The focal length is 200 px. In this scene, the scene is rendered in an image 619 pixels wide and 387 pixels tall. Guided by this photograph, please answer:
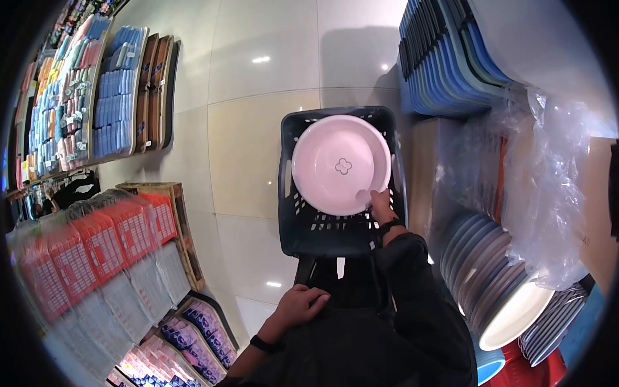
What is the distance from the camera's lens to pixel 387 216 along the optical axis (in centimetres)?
50.8

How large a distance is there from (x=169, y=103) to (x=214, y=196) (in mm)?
818

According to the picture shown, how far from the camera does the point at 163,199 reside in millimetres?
1198

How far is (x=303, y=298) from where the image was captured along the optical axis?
0.390 m

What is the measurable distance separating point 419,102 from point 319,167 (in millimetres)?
450

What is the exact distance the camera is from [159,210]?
1.155 metres

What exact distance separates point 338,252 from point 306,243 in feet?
0.391

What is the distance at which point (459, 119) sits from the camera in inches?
20.44

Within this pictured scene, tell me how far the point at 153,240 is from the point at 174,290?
0.486 meters

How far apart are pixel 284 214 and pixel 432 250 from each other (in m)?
0.653

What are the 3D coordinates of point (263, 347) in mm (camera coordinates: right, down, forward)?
(-97, 320, 326)

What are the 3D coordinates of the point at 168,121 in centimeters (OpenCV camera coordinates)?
(-108.1, -54.1, 120.6)

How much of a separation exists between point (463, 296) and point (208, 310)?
6.229ft

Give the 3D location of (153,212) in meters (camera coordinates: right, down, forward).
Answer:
(-1.074, 0.134, 1.098)

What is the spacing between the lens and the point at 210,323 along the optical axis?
56.86 inches

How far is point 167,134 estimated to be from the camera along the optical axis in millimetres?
1236

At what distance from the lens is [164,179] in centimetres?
140.5

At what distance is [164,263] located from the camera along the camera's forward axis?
3.835ft
